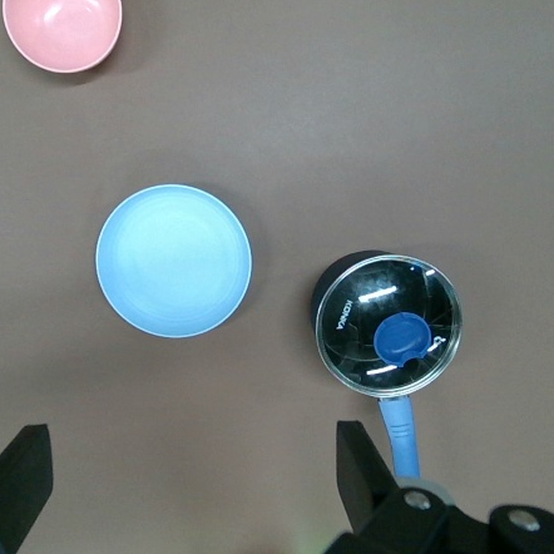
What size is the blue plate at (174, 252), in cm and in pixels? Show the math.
Physical size ≈ 19.8 cm
Opposite edges: (97, 260), (251, 260)
Apparent size = 251 - 97 = 154 px
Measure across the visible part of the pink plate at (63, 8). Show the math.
Physical size ≈ 13.6 cm
Opposite edges: (3, 12), (120, 12)
Apparent size = 120 - 3 = 117 px
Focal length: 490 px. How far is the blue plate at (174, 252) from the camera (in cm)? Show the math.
Distance from the camera = focal length × physical size / apparent size = 490 × 19.8 / 154 = 63.0 cm
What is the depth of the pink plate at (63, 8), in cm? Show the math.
Distance from the camera = focal length × physical size / apparent size = 490 × 13.6 / 117 = 57.0 cm
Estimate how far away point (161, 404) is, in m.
0.672
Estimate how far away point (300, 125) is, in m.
0.614
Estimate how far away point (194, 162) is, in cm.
62.4
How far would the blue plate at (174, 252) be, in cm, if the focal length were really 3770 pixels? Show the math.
Distance from the camera = focal length × physical size / apparent size = 3770 × 19.8 / 154 = 484.7 cm
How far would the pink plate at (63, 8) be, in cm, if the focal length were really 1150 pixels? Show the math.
Distance from the camera = focal length × physical size / apparent size = 1150 × 13.6 / 117 = 133.7 cm
